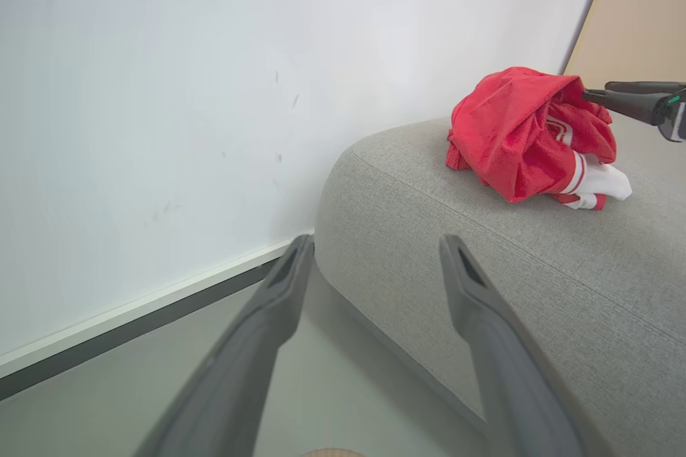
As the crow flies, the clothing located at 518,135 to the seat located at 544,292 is 158 mm.
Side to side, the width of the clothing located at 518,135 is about 176 mm.
